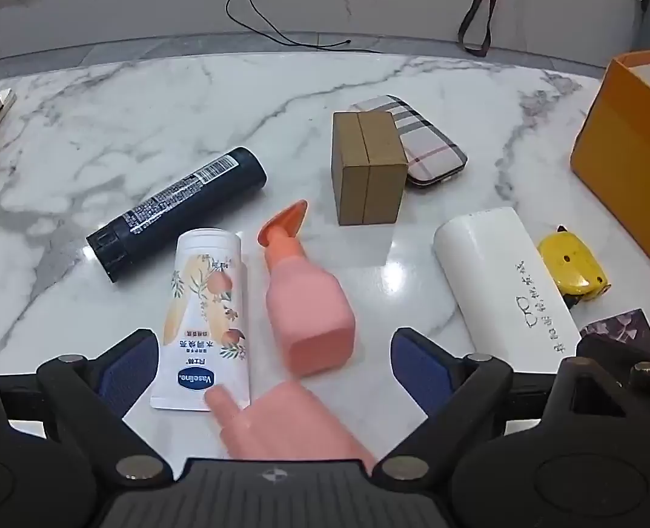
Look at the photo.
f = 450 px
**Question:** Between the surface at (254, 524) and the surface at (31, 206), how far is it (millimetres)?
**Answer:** About 378 millimeters

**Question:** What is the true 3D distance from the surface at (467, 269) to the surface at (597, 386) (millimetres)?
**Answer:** About 199 millimeters

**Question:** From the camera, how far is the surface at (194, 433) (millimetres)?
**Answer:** About 233 millimeters

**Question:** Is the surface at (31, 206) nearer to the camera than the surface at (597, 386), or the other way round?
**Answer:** The surface at (597, 386)

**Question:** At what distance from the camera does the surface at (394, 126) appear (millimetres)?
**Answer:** About 300 millimeters

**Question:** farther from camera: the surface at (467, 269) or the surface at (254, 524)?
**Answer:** The surface at (467, 269)

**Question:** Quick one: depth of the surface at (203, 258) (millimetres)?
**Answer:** About 269 millimeters

